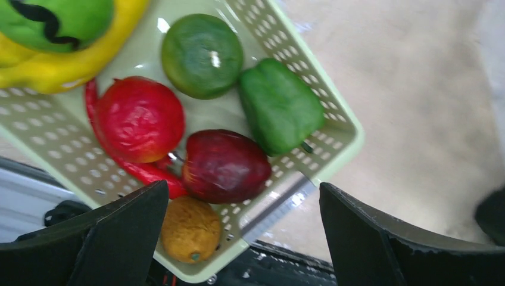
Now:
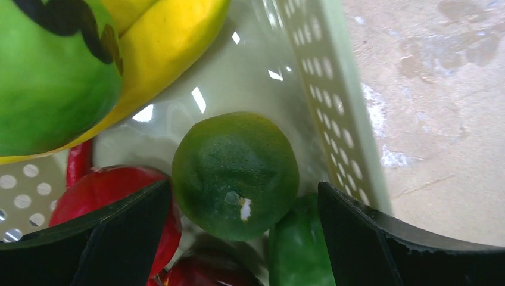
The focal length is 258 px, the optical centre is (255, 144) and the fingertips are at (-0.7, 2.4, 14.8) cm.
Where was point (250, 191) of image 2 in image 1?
[214, 45]
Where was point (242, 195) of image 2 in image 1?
[209, 49]
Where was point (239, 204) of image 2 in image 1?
[209, 57]
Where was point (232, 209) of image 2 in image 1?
[207, 62]
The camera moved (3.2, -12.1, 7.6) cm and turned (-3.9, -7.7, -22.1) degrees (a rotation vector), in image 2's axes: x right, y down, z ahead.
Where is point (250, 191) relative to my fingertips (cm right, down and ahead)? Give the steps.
Same point in image 1: (214, 45)
Lens distortion: small
With the camera's turn undone = (214, 45) rotated by (3.9, 7.7, 22.1) degrees = (292, 23)
Shift in y = 23 - 191 = -168 px
Pixels from centre = 23 - 144 = -121 px
Depth = (focal length * move down - pixels from centre * move ahead) / shift = (258 * (-12.1) - (-121) * 7.6) / (-168) = (-3121.8 - (-919.6)) / (-168) = -2202.2 / (-168) = 13.1 cm
Right of the camera = (x - centre x) * depth / focal length = (250 - 255) * 13.1 / 258 = -0.3 cm
Down from the camera = (y - centre y) * depth / focal length = (191 - 144) * 13.1 / 258 = 2.4 cm
From the fingertips = (right, down, depth) - fingertips = (-0.3, 2.4, 13.1) - (-0.7, 2.4, 14.8) = (0.4, 0.0, -1.7) cm
Would closing now pinch that exact spot? maybe
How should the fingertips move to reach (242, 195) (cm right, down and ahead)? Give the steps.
Same point in image 1: (209, 49)
Lens distortion: small
With the camera's turn undone = (209, 49) rotated by (3.9, 7.7, 22.1) degrees = (286, 25)
Shift in y = 25 - 195 = -170 px
Pixels from centre = 25 - 144 = -119 px
Depth = (focal length * move down - pixels from centre * move ahead) / shift = (258 * (-12.1) - (-119) * 7.6) / (-170) = (-3121.8 - (-904.4)) / (-170) = -2217.4 / (-170) = 13.0 cm
Right of the camera = (x - centre x) * depth / focal length = (242 - 255) * 13.0 / 258 = -0.7 cm
Down from the camera = (y - centre y) * depth / focal length = (195 - 144) * 13.0 / 258 = 2.6 cm
From the fingertips = (right, down, depth) - fingertips = (-0.7, 2.6, 13.0) - (-0.7, 2.4, 14.8) = (0.0, 0.2, -1.8) cm
Would closing now pinch that exact spot? maybe
